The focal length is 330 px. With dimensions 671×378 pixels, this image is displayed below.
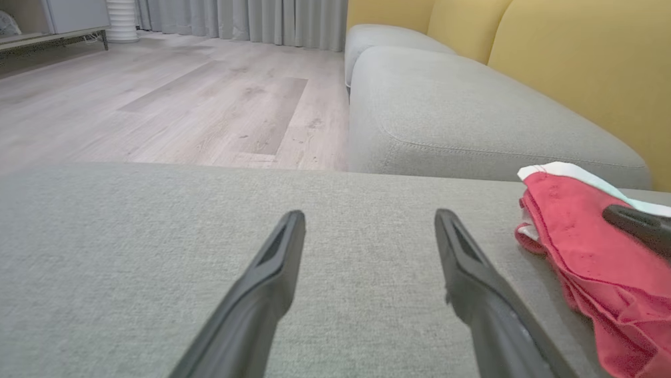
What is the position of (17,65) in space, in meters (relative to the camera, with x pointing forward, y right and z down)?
(1.925, -1.798, -0.700)

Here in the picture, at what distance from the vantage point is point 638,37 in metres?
0.66

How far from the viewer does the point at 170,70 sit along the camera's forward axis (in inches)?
81.97

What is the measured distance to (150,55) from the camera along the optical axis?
2404mm

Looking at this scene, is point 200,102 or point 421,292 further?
point 200,102

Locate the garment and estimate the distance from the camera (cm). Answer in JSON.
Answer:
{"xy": [608, 274], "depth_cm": 15.3}

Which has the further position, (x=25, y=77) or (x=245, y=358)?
(x=25, y=77)

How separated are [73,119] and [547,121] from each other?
5.320ft

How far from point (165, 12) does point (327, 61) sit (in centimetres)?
171.0

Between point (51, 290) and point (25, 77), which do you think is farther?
point (25, 77)

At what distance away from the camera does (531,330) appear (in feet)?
0.20

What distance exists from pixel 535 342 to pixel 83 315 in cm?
20.8

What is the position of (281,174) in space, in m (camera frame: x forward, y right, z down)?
(0.345, -0.056, -0.015)

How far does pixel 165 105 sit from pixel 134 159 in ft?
1.77

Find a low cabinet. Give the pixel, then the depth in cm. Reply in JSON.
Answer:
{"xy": [13, 6], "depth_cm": 187.7}

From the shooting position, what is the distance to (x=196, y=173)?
33.5 centimetres

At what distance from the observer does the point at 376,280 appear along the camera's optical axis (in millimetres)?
200

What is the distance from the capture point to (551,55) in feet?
3.18

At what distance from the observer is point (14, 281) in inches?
7.69

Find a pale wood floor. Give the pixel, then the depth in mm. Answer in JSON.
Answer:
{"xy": [160, 99], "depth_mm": 1609}

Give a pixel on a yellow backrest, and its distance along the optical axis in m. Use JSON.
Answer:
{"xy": [640, 73], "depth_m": 0.643}
